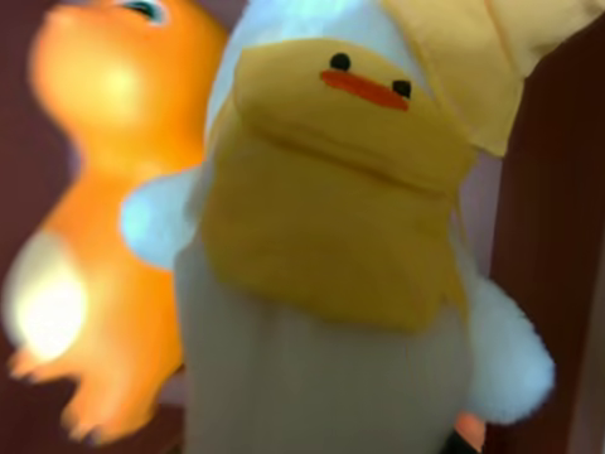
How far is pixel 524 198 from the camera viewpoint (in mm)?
137

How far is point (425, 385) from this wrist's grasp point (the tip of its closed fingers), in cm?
3.8

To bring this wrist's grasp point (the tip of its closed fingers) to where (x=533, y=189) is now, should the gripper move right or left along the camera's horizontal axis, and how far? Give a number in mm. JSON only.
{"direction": "right", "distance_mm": 72}

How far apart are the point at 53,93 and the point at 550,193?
0.487ft

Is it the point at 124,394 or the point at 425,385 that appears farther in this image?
the point at 124,394

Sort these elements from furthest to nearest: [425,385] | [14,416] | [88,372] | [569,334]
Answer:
[14,416] > [88,372] > [569,334] > [425,385]

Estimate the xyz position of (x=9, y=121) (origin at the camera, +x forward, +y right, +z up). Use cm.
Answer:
(15.4, -10.8, 3.9)

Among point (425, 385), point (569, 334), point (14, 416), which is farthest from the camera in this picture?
point (14, 416)

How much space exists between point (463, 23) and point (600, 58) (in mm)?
33

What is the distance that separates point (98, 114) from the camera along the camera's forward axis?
4.69 inches

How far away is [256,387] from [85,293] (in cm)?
8.0

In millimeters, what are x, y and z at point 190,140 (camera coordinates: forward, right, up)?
(124, -33, 26)

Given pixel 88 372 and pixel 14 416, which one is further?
pixel 14 416

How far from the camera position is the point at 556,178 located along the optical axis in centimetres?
11.3

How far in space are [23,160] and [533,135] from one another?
7.34 inches

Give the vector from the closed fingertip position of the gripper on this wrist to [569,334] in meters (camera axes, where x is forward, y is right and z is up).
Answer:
(0.006, 0.065, 0.007)

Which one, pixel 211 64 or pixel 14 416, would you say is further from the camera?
pixel 14 416

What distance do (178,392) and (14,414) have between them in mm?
64

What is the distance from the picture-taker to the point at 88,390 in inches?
4.82

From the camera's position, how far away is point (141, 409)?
126mm

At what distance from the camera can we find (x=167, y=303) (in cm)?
12.6

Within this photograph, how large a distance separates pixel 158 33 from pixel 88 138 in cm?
3.7

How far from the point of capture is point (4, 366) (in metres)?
0.15

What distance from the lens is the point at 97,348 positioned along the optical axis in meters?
0.12

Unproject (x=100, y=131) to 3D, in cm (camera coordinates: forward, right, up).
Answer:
(12.2, -5.9, 2.8)

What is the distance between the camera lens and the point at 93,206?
12.2 cm

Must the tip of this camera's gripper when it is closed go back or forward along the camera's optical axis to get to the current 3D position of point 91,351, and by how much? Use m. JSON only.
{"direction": "forward", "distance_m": 0.026}
